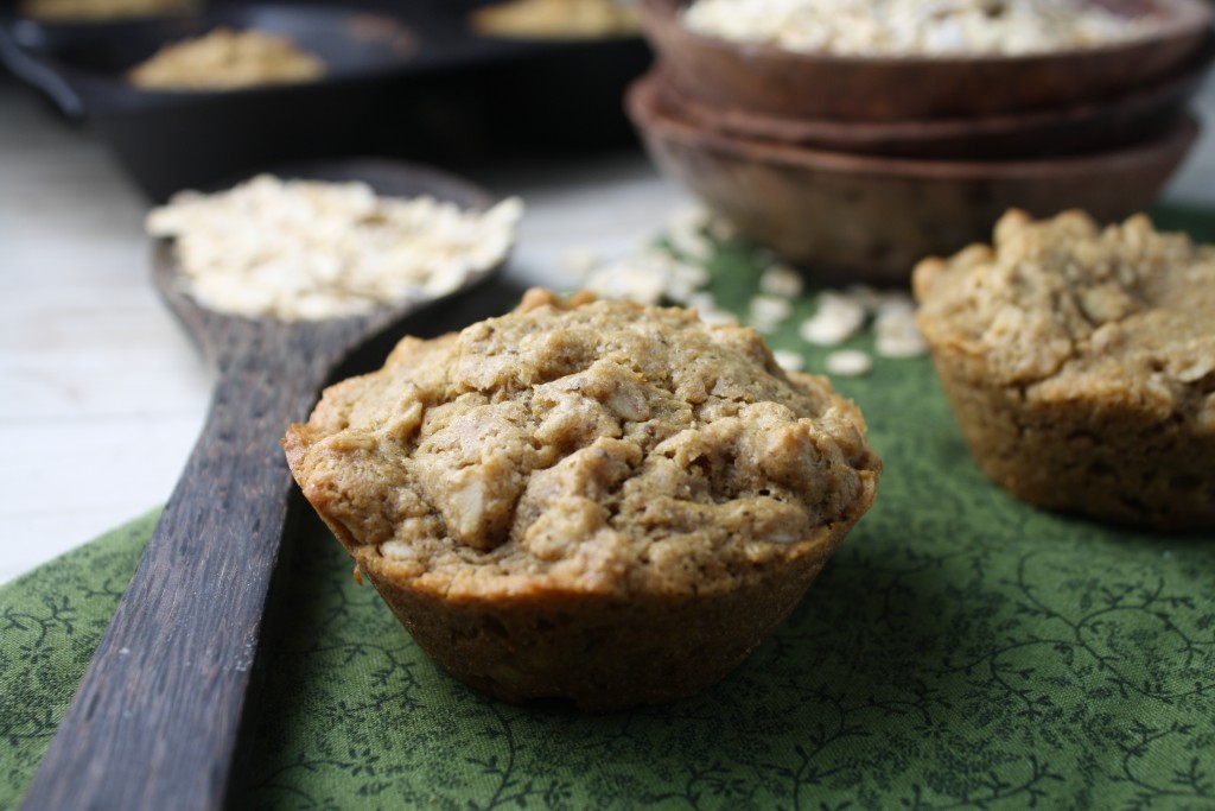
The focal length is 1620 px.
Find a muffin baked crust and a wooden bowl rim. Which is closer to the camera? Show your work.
Muffin baked crust: at (586, 495), depth ≈ 21.5 cm
Wooden bowl rim: at (898, 169), depth ≈ 30.0 cm
Depths: 21.5 < 30.0
Answer: muffin baked crust
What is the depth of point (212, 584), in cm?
22.7
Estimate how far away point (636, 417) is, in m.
0.225
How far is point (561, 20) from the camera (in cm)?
40.4
